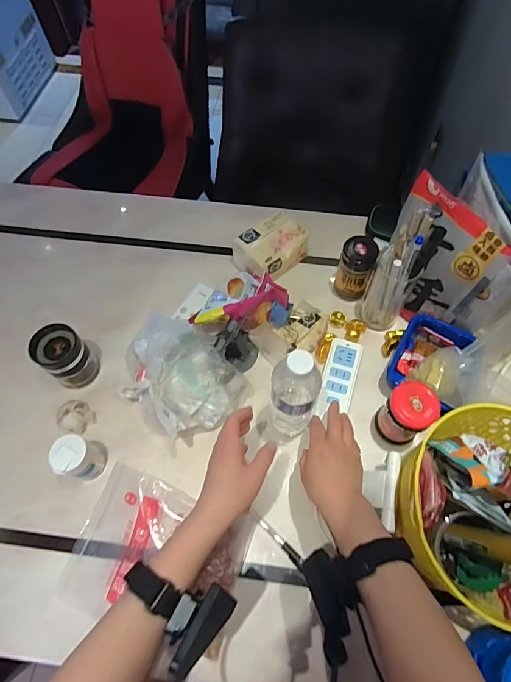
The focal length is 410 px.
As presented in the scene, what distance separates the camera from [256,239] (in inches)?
30.36

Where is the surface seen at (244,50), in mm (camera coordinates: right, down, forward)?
(-25, -693, 967)

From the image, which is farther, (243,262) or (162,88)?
(162,88)

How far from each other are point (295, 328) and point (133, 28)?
1.256 metres

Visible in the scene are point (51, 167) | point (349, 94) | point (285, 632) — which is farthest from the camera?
point (51, 167)

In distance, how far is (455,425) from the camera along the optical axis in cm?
58.7

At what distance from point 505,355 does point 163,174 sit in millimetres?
1204

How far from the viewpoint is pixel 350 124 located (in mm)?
997

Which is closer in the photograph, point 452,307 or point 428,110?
point 452,307

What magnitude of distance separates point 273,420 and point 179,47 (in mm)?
1198

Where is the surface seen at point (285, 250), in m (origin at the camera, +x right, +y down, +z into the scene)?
(0.058, -0.172, 0.771)

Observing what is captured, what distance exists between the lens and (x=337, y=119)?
1003 millimetres

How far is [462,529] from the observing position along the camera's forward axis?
51.6 centimetres

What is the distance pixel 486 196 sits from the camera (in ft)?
1.890

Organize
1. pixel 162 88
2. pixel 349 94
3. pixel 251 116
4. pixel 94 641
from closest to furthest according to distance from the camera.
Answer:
pixel 94 641 → pixel 349 94 → pixel 251 116 → pixel 162 88

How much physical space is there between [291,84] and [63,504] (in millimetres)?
1010

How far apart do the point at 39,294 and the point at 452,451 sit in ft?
2.573

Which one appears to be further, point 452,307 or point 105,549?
point 452,307

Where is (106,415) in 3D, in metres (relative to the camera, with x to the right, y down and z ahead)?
(-0.248, 0.125, 0.706)

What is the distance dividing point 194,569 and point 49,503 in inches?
13.66

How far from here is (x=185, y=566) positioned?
40.3 cm

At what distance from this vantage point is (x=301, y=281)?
0.818 meters

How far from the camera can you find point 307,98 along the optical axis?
0.993 m
